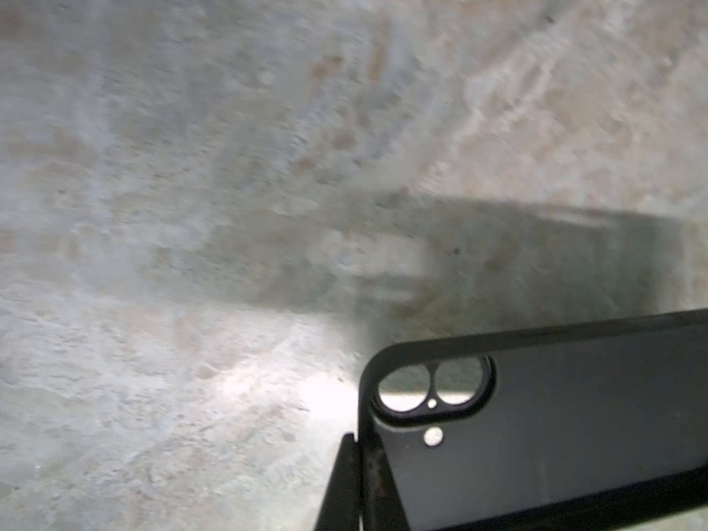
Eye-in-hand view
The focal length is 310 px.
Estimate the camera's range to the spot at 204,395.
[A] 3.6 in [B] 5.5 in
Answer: B
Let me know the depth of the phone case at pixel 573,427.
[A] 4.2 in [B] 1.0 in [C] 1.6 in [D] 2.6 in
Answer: A
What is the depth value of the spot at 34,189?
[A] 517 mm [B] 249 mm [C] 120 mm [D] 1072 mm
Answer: C
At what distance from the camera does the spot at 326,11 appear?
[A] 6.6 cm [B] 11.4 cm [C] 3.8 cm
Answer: B
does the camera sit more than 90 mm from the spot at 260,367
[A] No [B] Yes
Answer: B
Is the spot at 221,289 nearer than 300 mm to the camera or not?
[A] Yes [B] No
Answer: A
